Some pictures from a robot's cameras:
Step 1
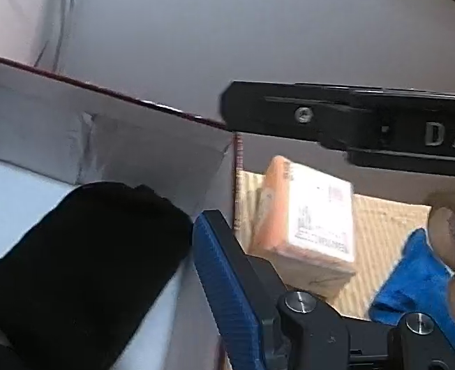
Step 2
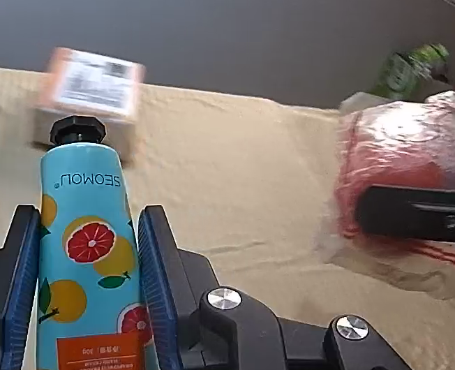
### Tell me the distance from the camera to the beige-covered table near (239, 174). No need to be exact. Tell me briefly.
The depth of the beige-covered table near (239, 174) is 41 centimetres.

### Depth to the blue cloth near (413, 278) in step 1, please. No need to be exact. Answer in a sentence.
The z-distance from the camera to the blue cloth near (413, 278) in step 1 is 38 centimetres.

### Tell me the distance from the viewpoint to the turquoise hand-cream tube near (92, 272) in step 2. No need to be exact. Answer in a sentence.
The distance between the lens and the turquoise hand-cream tube near (92, 272) in step 2 is 10 centimetres.

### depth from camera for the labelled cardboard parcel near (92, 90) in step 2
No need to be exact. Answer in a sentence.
The labelled cardboard parcel near (92, 90) in step 2 has a depth from the camera of 34 centimetres.

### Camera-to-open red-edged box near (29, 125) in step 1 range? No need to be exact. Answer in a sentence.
From where the picture was taken, the open red-edged box near (29, 125) in step 1 is about 30 centimetres away.

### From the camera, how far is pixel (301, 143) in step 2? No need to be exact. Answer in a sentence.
Measured from the camera, pixel (301, 143) in step 2 is 50 centimetres away.

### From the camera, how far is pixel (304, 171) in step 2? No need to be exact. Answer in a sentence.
Seen from the camera, pixel (304, 171) in step 2 lies at a depth of 46 centimetres.

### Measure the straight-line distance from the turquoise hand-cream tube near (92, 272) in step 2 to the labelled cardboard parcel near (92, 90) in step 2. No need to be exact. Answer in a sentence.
The turquoise hand-cream tube near (92, 272) in step 2 and the labelled cardboard parcel near (92, 90) in step 2 are 27 centimetres apart.

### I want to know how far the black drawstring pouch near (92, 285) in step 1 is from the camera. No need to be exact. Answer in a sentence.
The scene depth at the black drawstring pouch near (92, 285) in step 1 is 27 centimetres.

